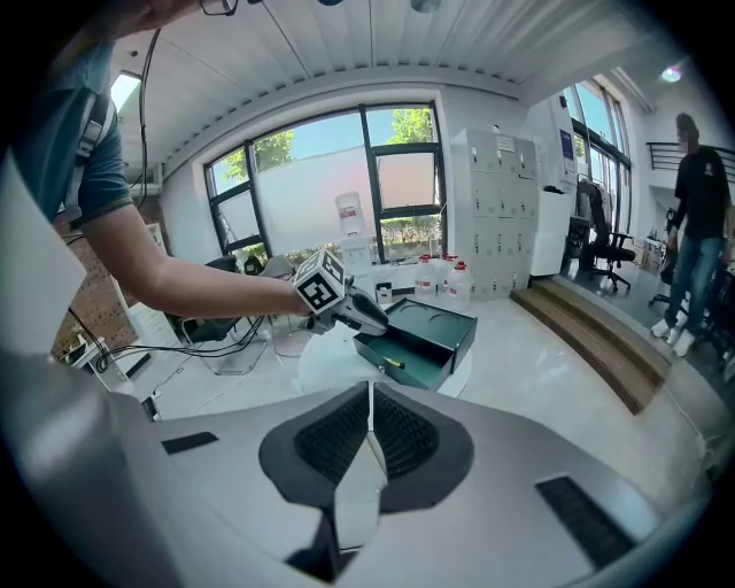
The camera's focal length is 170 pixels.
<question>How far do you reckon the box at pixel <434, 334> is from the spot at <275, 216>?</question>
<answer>roughly 3.49 meters</answer>
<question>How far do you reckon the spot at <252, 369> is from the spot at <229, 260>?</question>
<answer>roughly 1.28 meters</answer>
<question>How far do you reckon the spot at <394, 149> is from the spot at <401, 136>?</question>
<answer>roughly 0.33 meters</answer>
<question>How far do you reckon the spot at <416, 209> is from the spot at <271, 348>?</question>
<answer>roughly 3.08 meters</answer>
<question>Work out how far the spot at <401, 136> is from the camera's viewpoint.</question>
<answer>roughly 2.28 meters</answer>
